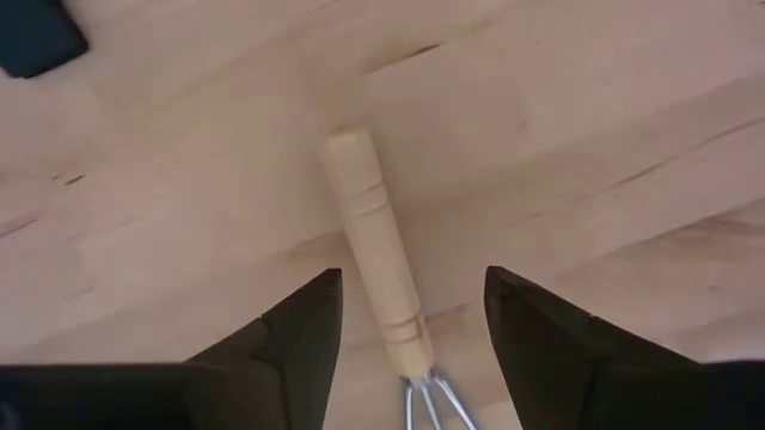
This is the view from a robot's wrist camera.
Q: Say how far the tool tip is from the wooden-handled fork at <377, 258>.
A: 24 mm
